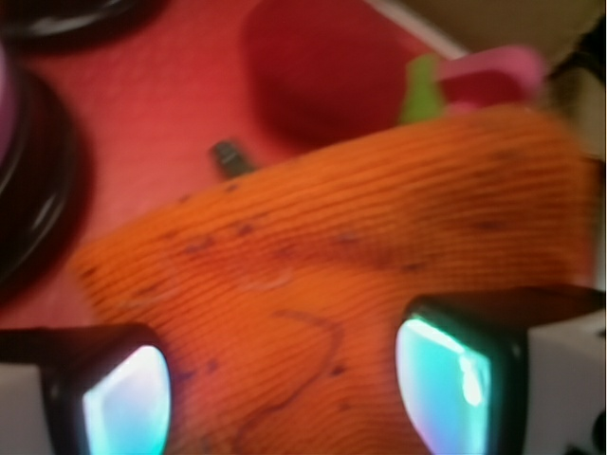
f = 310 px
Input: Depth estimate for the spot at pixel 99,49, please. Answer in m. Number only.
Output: 0.113
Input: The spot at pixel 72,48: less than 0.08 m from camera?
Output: no
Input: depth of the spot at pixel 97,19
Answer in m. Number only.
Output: 0.110
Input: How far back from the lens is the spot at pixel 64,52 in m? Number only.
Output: 0.108
